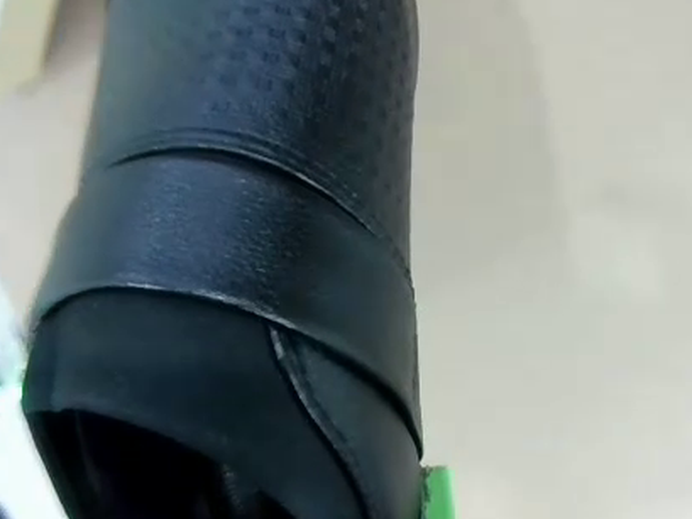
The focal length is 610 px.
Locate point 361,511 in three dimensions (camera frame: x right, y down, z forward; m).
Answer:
(0.002, 0.038, 0.088)

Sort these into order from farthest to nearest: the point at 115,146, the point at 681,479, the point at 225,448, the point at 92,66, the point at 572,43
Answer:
1. the point at 92,66
2. the point at 681,479
3. the point at 572,43
4. the point at 115,146
5. the point at 225,448

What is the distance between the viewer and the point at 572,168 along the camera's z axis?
0.275 metres

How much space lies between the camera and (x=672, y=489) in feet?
0.981

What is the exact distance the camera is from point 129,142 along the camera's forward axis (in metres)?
0.100

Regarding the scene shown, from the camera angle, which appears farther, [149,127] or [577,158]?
[577,158]

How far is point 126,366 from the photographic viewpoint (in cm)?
8.1

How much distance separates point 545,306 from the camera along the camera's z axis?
297 millimetres

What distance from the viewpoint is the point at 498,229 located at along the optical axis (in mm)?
294

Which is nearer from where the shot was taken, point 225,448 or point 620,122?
point 225,448

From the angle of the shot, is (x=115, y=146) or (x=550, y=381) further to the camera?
(x=550, y=381)

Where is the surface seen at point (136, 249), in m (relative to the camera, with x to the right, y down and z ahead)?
(-0.031, -0.002, 0.087)

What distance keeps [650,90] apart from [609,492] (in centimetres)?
22.3

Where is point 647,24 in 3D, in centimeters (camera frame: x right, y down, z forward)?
(13.4, -11.1, 24.5)

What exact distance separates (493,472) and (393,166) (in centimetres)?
26.8

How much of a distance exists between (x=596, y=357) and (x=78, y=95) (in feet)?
1.102

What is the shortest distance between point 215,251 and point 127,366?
2.0 centimetres

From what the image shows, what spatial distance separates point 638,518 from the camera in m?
0.311

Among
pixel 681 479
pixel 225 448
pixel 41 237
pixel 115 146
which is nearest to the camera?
pixel 225 448

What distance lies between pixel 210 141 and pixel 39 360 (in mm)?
44

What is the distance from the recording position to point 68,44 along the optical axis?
0.343 metres

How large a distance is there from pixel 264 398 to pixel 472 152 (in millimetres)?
229

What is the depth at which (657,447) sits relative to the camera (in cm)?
29.6
